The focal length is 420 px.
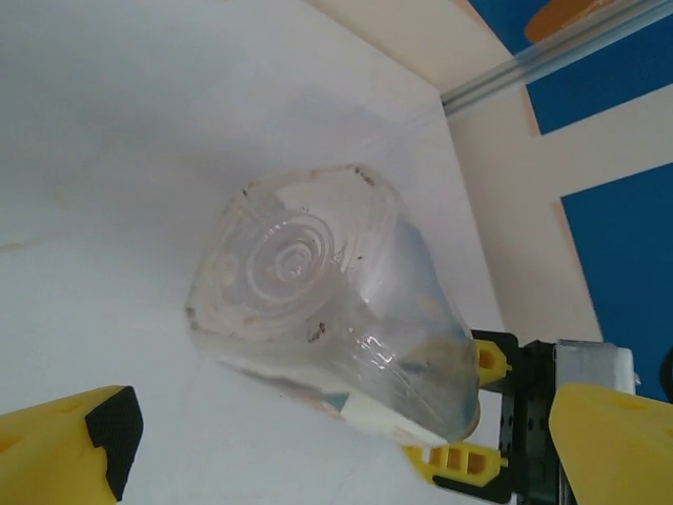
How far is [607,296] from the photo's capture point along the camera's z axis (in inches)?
25.63

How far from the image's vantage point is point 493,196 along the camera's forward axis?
75.8cm

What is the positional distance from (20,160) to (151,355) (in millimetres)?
121

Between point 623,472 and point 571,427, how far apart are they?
15mm

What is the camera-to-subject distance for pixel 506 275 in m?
0.745

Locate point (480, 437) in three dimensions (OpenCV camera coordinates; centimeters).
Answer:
(17.1, 22.1, 49.1)

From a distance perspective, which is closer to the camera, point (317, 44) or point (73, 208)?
point (73, 208)

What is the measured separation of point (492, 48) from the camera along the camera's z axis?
0.657m

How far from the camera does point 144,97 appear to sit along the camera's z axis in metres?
0.273

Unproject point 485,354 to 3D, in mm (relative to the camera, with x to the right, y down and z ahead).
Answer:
(86, 60, 241)

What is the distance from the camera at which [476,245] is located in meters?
0.685

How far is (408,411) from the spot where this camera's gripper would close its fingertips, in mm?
84

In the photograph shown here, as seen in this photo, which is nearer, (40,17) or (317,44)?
(40,17)

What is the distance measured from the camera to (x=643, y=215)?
0.623 metres

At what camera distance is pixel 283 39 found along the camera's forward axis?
16.22 inches

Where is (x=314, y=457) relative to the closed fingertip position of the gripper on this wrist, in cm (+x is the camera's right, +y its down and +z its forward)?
(-1.8, 11.6, 21.0)

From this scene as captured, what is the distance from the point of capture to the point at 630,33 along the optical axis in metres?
0.629

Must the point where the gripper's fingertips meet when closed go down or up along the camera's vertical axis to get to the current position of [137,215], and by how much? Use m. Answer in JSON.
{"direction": "up", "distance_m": 0.057}

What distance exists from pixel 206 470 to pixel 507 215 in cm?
66.2

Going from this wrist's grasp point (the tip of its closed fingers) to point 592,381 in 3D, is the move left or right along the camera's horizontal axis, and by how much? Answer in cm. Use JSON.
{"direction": "right", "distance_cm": 10.5}

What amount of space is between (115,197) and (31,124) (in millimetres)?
53

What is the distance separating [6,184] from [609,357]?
28.7 cm

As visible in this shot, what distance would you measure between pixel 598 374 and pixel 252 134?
0.951ft

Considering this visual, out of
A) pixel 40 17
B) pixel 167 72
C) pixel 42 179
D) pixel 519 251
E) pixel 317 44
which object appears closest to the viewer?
pixel 42 179

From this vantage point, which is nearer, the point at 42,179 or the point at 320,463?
the point at 42,179

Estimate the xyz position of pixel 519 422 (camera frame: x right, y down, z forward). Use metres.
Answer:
(0.109, 0.101, 0.244)

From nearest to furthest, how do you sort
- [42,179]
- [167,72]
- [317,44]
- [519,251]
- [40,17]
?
[42,179], [40,17], [167,72], [317,44], [519,251]
